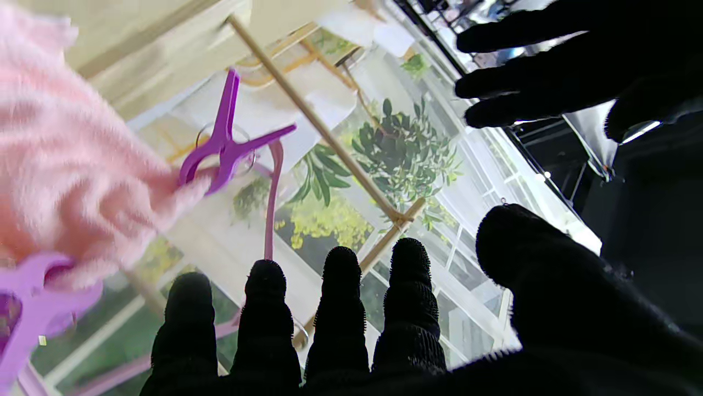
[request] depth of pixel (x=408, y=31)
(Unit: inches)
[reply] 33.3 in
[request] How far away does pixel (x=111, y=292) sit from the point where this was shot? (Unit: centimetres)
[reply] 41.1 cm
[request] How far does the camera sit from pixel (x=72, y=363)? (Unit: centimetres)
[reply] 37.4 cm
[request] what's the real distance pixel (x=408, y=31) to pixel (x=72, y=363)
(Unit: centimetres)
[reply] 98.7 cm
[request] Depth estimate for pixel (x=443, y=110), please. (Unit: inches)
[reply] 31.8 in
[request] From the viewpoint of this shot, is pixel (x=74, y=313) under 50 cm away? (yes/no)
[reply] yes
